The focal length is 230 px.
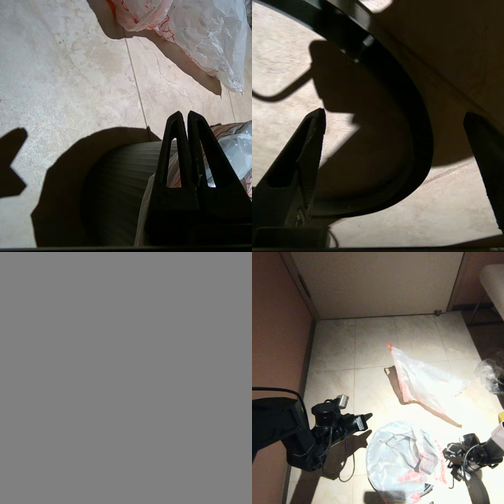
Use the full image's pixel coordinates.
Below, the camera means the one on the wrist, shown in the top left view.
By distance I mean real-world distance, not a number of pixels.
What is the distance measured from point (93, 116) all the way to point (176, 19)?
22.2 cm

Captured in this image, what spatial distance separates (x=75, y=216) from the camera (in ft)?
1.26

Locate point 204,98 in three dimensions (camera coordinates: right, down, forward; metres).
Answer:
(0.192, -0.070, 0.536)

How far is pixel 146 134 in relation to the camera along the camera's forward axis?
1.491ft

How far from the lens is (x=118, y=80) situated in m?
0.42

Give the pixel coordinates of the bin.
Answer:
[116,196]

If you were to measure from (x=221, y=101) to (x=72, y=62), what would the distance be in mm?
385

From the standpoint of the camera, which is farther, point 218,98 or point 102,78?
point 218,98

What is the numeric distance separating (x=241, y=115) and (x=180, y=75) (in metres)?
0.25

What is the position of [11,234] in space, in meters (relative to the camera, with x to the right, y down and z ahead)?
(-0.157, 0.151, 0.340)

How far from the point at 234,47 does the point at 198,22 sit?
0.08 metres

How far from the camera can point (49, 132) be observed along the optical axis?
36.5cm

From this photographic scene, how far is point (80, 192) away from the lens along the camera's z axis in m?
0.39

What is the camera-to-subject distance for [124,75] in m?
0.43

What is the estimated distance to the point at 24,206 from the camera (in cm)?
34.9

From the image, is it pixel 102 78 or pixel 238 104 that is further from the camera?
pixel 238 104

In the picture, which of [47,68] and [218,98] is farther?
[218,98]

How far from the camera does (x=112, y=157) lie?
14.57 inches
